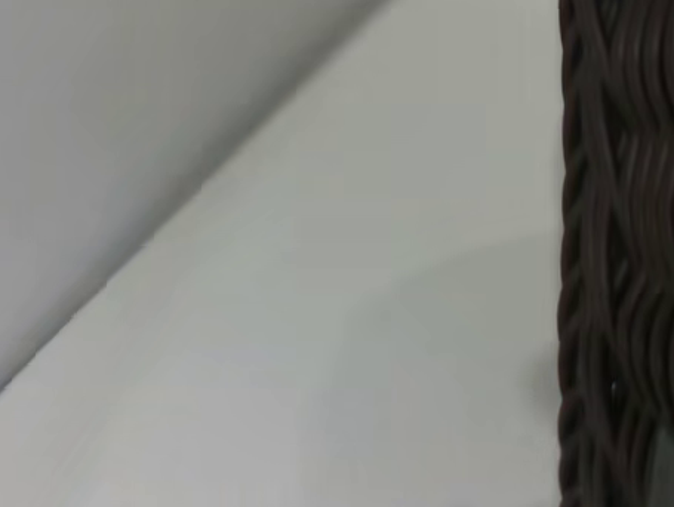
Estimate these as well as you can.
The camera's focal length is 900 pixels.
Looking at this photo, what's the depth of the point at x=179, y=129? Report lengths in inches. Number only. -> 16.0
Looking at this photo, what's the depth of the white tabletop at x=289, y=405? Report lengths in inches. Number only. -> 14.7
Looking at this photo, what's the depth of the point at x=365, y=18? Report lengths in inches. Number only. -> 15.8
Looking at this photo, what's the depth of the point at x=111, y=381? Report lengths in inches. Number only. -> 16.2
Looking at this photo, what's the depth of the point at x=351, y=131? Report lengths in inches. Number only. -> 15.3
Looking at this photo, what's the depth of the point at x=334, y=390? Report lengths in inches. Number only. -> 14.5
